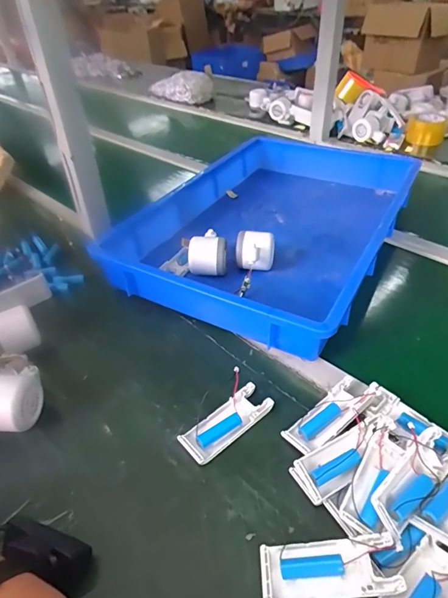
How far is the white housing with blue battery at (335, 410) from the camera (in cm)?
42.5
